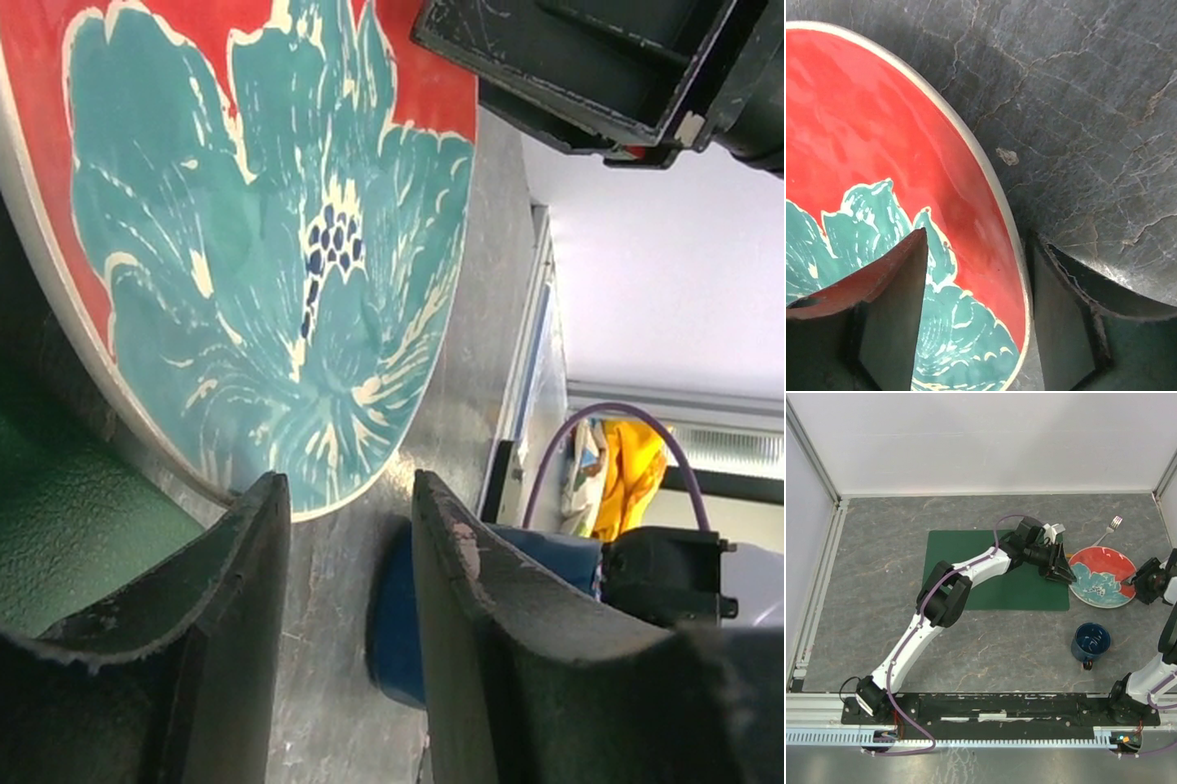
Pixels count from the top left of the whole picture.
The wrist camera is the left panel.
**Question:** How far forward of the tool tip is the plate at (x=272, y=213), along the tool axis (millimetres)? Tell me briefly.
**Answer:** For the fingertips to be even with the plate at (x=272, y=213), the arm must advance 72mm.

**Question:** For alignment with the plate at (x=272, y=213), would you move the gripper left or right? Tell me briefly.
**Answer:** With the gripper as reference, the plate at (x=272, y=213) sits to the left.

